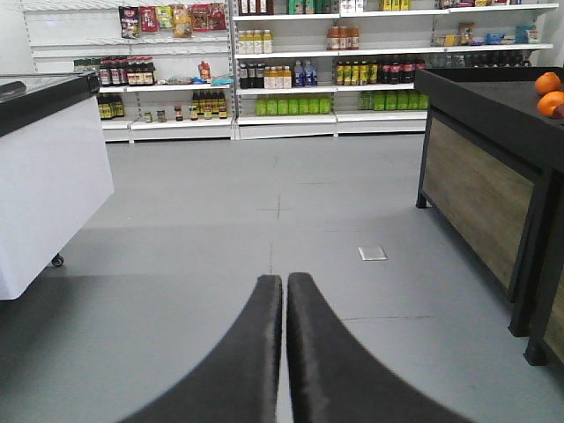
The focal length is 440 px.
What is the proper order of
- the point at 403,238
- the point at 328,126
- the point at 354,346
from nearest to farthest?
the point at 354,346 < the point at 403,238 < the point at 328,126

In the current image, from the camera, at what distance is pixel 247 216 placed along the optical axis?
2392mm

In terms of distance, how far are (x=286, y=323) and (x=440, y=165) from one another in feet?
6.944

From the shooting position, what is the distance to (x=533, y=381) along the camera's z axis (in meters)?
1.264

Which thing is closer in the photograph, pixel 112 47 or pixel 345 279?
pixel 345 279

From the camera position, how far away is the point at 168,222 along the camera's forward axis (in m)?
2.349

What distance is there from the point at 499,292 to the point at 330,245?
28.47 inches

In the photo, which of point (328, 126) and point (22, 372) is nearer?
point (22, 372)

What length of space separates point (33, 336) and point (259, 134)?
2651 mm

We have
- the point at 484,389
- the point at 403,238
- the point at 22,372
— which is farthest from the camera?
the point at 403,238

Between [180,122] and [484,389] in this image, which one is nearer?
[484,389]

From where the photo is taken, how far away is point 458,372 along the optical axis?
1310 millimetres

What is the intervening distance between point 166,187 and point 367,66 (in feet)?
6.740

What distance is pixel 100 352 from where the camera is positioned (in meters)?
1.447

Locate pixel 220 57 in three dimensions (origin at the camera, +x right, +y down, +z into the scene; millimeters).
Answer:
(-541, -1278, 3974)

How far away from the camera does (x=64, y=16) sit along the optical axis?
3826 mm

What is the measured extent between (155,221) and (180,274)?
59.4 centimetres

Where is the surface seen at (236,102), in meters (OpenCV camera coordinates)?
(-0.402, -0.879, 4.014)

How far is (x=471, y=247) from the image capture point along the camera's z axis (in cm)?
177.8

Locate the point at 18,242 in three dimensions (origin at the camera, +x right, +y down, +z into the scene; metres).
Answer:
(-0.719, 0.123, 1.207)

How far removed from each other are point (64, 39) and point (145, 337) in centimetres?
339.0

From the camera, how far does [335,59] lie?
391.8 centimetres

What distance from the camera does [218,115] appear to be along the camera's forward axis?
3.909 metres
